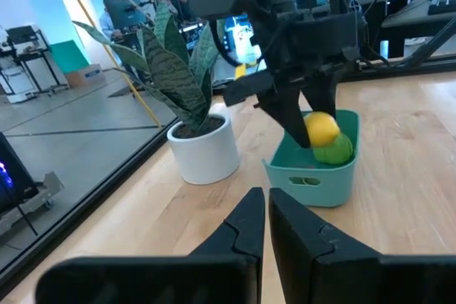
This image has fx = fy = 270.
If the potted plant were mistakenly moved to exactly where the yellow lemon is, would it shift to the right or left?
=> Right
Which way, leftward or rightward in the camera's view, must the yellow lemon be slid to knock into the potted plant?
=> Leftward
